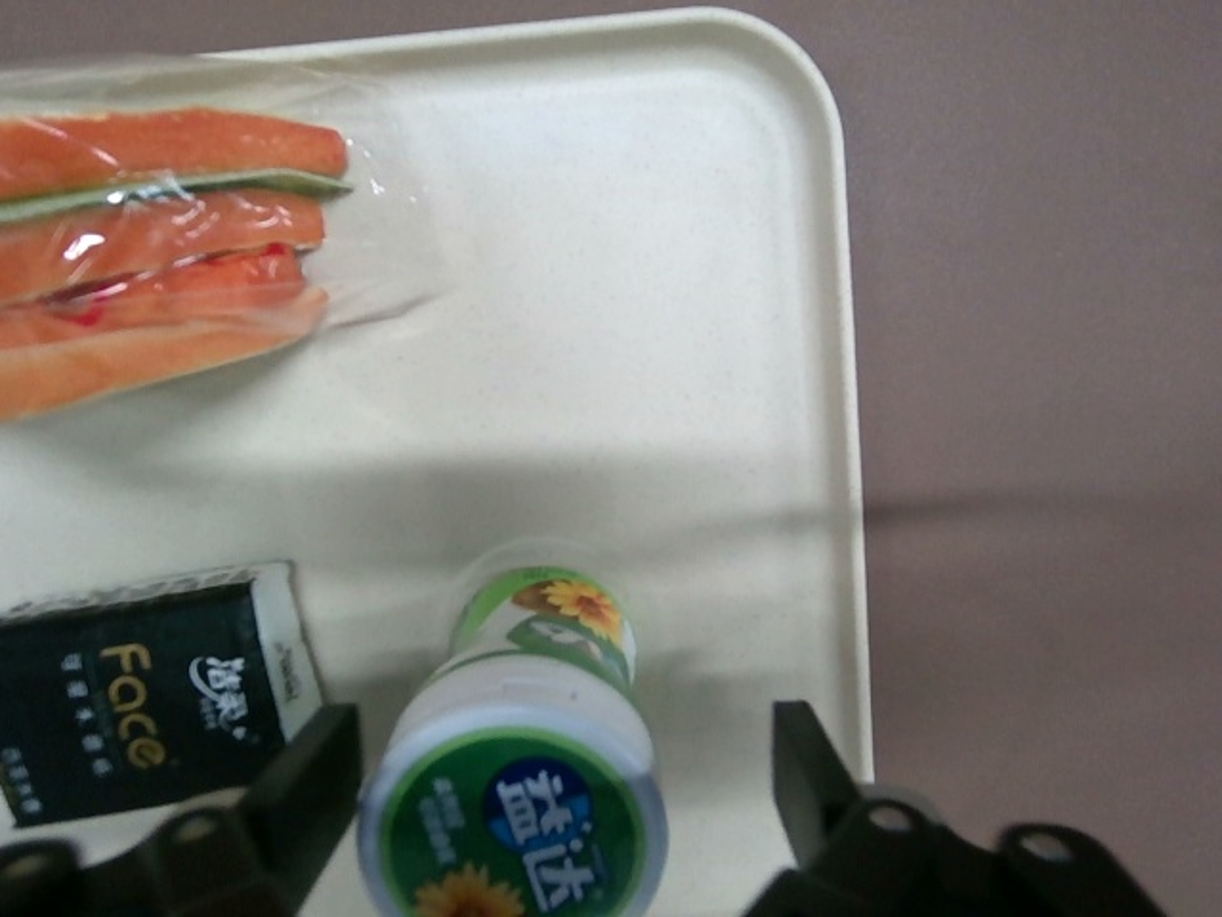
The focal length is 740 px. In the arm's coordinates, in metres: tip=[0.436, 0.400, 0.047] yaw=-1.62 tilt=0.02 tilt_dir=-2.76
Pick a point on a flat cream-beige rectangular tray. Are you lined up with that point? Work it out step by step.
Flat cream-beige rectangular tray: pixel (764, 230)
Spot straight below the gripper: (573, 712)
Error right in the image ≈ 0.050 m
Error up in the image ≈ 0.106 m
Image right, in the arm's axes = (cos(yaw), sin(yaw)) = (cos(-1.62), sin(-1.62)) = (-0.049, -0.999)
Image up, in the arm's axes = (-sin(yaw), cos(yaw)) = (0.999, -0.049)
Move = error right * image right + error up * image up = 0.050 * (-0.049, -0.999) + 0.106 * (0.999, -0.049) = (0.103, -0.055) m
New position = tip + move = (0.436, 0.400) + (0.103, -0.055) = (0.539, 0.345) m
Length of the move = sqrt(0.103^2 + (-0.055)^2) = 0.117 m
Lined up (within 0.02 m)? 0.117 >= 0.02, so no
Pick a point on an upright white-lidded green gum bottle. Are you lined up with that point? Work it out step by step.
Upright white-lidded green gum bottle: pixel (520, 784)
Spot straight below the gripper: (573, 712)
Error right in the image ≈ -0.006 m
Error up in the image ≈ 0.005 m, after correcting for the viewing angle (in raw pixels, the point is below the landing spot)
Image right, in the arm's axes = (cos(yaw), sin(yaw)) = (cos(-1.62), sin(-1.62)) = (-0.049, -0.999)
Image up, in the arm's axes = (-sin(yaw), cos(yaw)) = (0.999, -0.049)
Move = error right * image right + error up * image up = -0.006 * (-0.049, -0.999) + 0.005 * (0.999, -0.049) = (0.005, 0.006) m
New position = tip + move = (0.436, 0.400) + (0.005, 0.006) = (0.441, 0.406) m
Length of the move = sqrt(0.005^2 + 0.006^2) = 0.008 m
Lined up (within 0.02 m)? 0.008 < 0.02, so yes
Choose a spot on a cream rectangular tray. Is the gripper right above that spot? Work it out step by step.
Cream rectangular tray: pixel (631, 344)
Spot straight below the gripper: (573, 712)
Error right in the image ≈ 0.014 m
Error up in the image ≈ 0.077 m
Image right, in the arm's axes = (cos(yaw), sin(yaw)) = (cos(-1.62), sin(-1.62)) = (-0.049, -0.999)
Image up, in the arm's axes = (-sin(yaw), cos(yaw)) = (0.999, -0.049)
Move = error right * image right + error up * image up = 0.014 * (-0.049, -0.999) + 0.077 * (0.999, -0.049) = (0.076, -0.018) m
New position = tip + move = (0.436, 0.400) + (0.076, -0.018) = (0.512, 0.382) m
Length of the move = sqrt(0.076^2 + (-0.018)^2) = 0.078 m
Lined up (within 0.02 m)? 0.078 >= 0.02, so no
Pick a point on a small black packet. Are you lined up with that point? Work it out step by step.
Small black packet: pixel (144, 688)
Spot straight below the gripper: (573, 712)
Error right in the image ≈ -0.103 m
Error up in the image ≈ -0.002 m
Image right, in the arm's axes = (cos(yaw), sin(yaw)) = (cos(-1.62), sin(-1.62)) = (-0.049, -0.999)
Image up, in the arm's axes = (-sin(yaw), cos(yaw)) = (0.999, -0.049)
Move = error right * image right + error up * image up = -0.103 * (-0.049, -0.999) + (-0.002) * (0.999, -0.049) = (0.003, 0.103) m
New position = tip + move = (0.436, 0.400) + (0.003, 0.103) = (0.439, 0.503) m
Length of the move = sqrt(0.003^2 + 0.103^2) = 0.103 m
Lined up (within 0.02 m)? 0.103 >= 0.02, so no
